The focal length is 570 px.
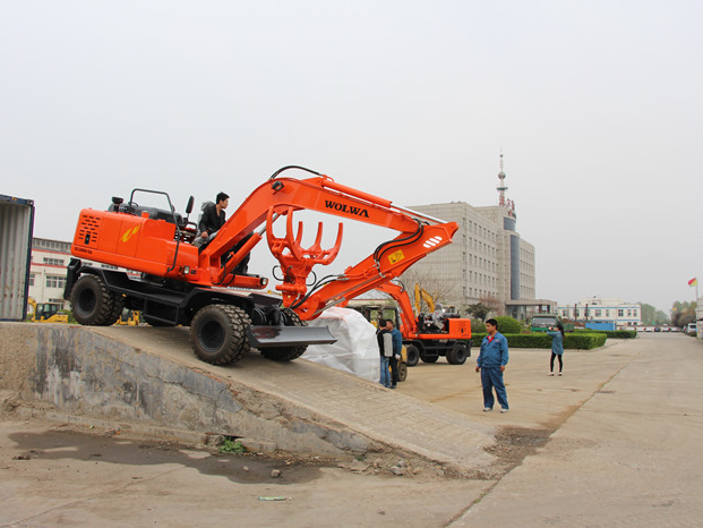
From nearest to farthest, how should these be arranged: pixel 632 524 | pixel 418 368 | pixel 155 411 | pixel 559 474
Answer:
pixel 632 524
pixel 559 474
pixel 155 411
pixel 418 368

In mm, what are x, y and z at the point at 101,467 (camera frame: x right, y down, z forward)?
(-2781, 2260, 6238)

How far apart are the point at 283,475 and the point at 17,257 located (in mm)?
8889

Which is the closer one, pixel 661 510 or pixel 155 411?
pixel 661 510

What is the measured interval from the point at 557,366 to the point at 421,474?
16.7 meters

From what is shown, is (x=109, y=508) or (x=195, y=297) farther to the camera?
(x=195, y=297)

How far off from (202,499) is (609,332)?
68093mm

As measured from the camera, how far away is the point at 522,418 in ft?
31.9

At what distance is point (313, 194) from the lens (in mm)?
8934

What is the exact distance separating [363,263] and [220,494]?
6.89m

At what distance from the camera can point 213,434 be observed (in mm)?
7195

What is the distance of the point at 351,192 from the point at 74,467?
17.9 feet

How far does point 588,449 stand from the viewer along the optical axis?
294 inches

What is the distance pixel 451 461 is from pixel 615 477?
68.0 inches

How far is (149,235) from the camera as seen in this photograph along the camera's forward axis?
9215mm

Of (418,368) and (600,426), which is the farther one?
(418,368)

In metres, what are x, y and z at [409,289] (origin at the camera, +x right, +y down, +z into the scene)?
(5.90, 2.61, 58.12)

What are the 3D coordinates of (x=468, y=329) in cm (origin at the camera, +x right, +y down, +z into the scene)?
(442, 247, 2161)

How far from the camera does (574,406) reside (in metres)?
11.4

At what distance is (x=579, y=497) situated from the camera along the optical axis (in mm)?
5359

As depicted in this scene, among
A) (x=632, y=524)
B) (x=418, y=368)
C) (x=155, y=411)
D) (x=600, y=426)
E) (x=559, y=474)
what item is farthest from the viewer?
(x=418, y=368)

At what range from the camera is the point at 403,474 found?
6006mm

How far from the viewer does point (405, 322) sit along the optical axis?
19940 mm
